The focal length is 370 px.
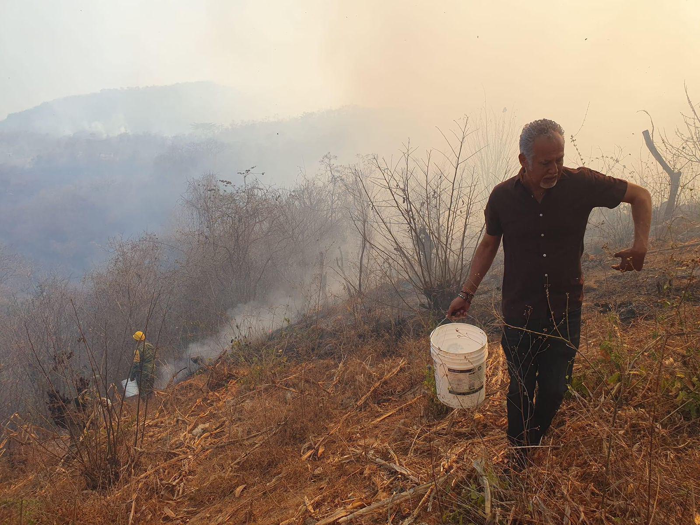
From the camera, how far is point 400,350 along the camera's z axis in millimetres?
5066

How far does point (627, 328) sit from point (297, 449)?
10.8ft

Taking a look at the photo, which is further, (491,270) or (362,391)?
(491,270)

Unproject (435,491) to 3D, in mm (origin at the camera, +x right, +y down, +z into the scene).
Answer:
(432, 1164, 1877)

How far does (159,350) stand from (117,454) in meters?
6.25

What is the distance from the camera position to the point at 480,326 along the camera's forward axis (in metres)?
4.96

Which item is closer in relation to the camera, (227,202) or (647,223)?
(647,223)

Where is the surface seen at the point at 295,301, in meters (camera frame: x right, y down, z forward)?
(-1.78, 1.26, 12.02)

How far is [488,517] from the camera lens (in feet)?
5.11

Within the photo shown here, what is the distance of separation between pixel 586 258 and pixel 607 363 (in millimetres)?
4887

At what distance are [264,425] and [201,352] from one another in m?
7.17

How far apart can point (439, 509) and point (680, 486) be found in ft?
3.18

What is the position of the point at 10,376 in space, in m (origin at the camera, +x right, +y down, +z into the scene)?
(-8.90, 2.97, 9.70)

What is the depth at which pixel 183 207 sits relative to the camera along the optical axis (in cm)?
2359

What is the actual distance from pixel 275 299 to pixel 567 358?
37.5 feet

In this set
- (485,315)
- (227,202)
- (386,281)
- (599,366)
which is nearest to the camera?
(599,366)

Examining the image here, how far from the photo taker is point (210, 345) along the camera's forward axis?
34.2 ft

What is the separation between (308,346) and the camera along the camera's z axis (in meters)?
6.23

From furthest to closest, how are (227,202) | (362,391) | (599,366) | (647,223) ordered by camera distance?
(227,202)
(362,391)
(599,366)
(647,223)

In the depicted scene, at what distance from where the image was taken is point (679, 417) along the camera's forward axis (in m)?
2.03

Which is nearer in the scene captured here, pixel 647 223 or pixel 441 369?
pixel 647 223

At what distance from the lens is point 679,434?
1996mm

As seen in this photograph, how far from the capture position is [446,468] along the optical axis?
6.87 feet
